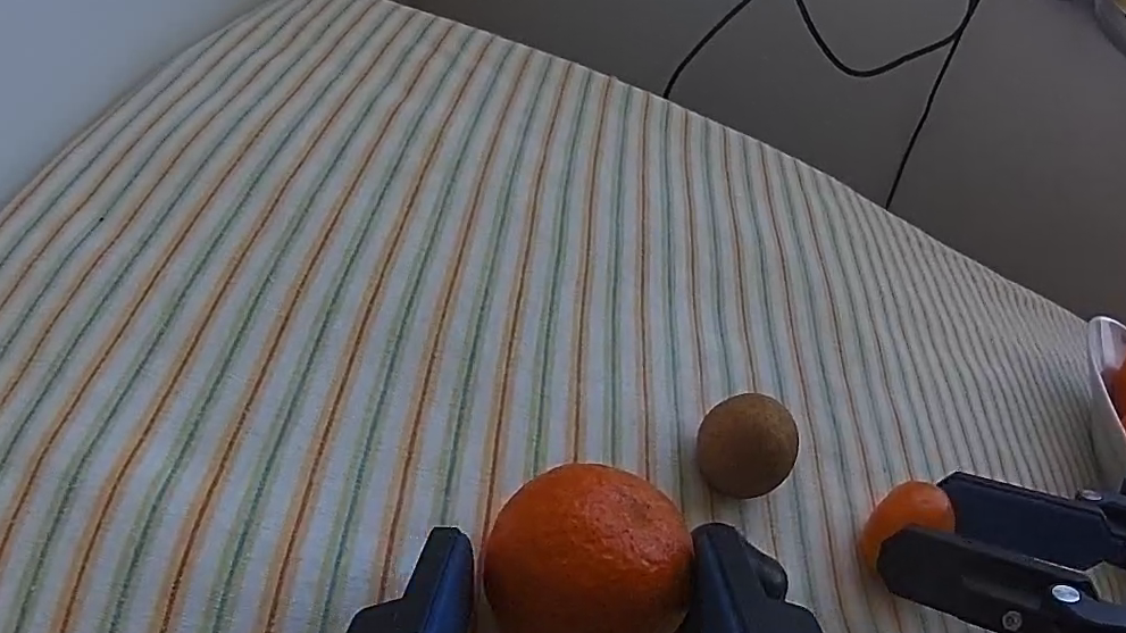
1. In 'the brown round fruit at pixel column 745, row 434 is ___ the camera than the small orange at pixel column 587, row 552', which phrase, closer to or farther from, would make the sentence right?
farther from
2. If a banner gradually covered the image from the top down, which of the small orange at pixel column 587, row 552 or the brown round fruit at pixel column 745, row 434 would be hidden first?
the brown round fruit
3. With +z pointing forward from the camera, does the small orange at pixel column 587, row 552 have the lesser z coordinate compared with the brown round fruit at pixel column 745, row 434?
yes
